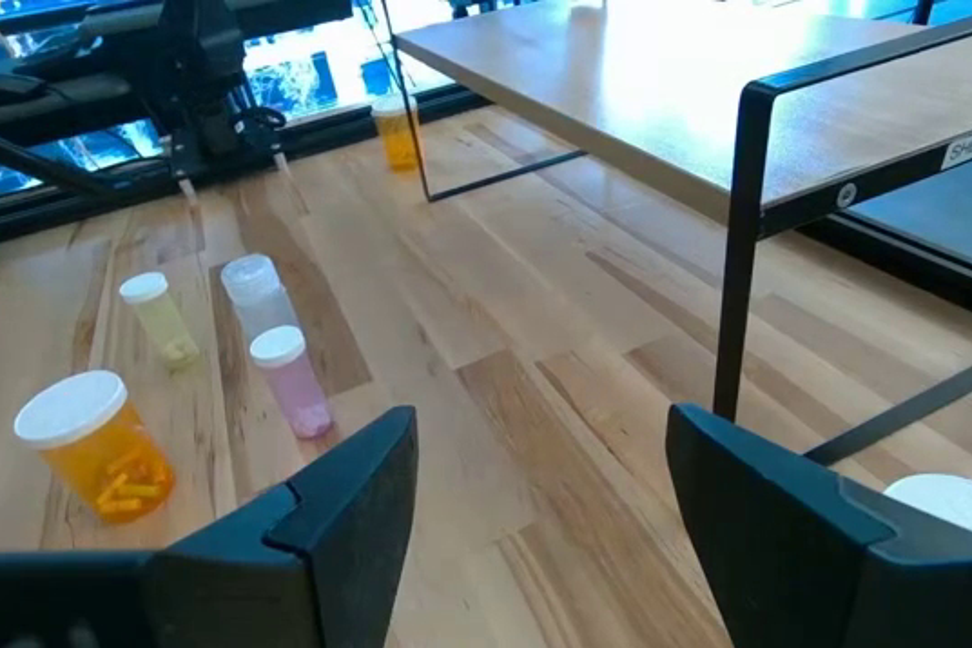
Input: If the image were rotated by two quarter turns, would the white cap near 78,402 sit on the left or right?
(a) left
(b) right
Output: b
Input: From the camera's view, does the yellowish bottle near 144,291 add to the count of things on the gripper's left side?
(a) yes
(b) no
Output: a
Input: Suppose a sheet of paper hides the photo's left half. Would most of the white cap near 78,402 be hidden?
(a) no
(b) yes
Output: b
Input: If the gripper must move toward the yellowish bottle near 144,291, should it shift left or right in this view?
(a) right
(b) left
Output: b
